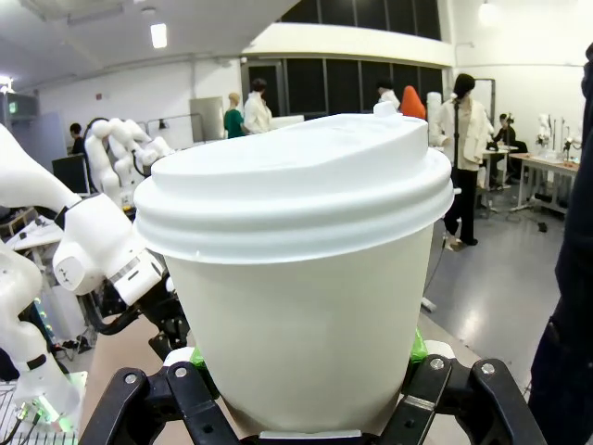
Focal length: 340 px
I'd like the distance from the camera to the cup at column 306, row 306. [m] Answer in JSON.
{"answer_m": 0.07}
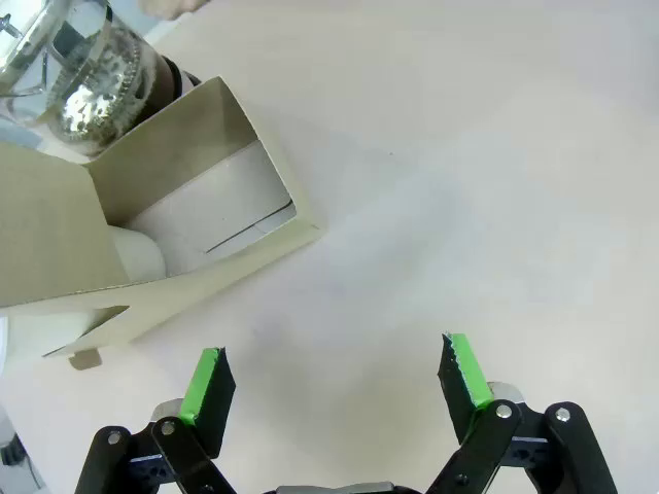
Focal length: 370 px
I'd like the distance from the camera to the jug at column 82, row 61. [m] Answer in JSON.
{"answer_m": 0.14}
